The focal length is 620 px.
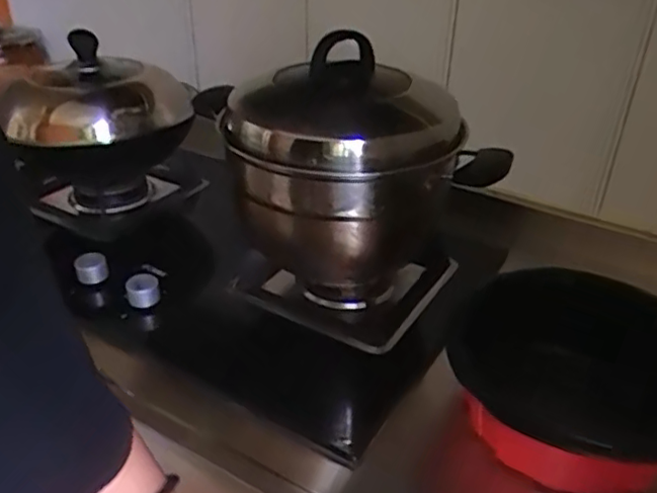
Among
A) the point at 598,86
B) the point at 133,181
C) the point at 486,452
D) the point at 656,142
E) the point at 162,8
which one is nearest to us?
the point at 486,452

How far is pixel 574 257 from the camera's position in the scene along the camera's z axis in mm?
846

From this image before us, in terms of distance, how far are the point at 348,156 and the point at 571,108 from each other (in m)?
0.334

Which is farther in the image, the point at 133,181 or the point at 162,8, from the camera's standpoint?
the point at 162,8

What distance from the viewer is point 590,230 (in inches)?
31.43

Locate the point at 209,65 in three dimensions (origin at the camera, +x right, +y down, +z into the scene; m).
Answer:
(-0.196, -0.297, 1.023)

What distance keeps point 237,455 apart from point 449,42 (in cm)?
59.2

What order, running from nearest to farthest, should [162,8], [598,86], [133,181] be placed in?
[598,86]
[133,181]
[162,8]

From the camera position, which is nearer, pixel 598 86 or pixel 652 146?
pixel 598 86

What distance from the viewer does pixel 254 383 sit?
102.0 cm

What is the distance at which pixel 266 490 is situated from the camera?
544mm

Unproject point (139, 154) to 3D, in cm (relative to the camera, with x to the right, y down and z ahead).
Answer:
(-27.4, -13.4, 90.6)

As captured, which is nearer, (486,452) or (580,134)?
(486,452)

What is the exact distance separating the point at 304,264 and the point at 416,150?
18.0 cm

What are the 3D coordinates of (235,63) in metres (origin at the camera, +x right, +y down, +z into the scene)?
(-0.148, -0.292, 0.995)

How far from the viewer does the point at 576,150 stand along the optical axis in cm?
90.1

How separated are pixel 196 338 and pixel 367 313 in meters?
0.420

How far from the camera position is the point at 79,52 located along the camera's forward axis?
820 mm

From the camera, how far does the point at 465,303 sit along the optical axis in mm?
729

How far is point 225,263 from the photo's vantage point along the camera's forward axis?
1.036 meters

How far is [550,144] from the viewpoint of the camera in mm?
922

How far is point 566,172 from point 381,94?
1.612 feet

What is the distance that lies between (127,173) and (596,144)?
67.4cm
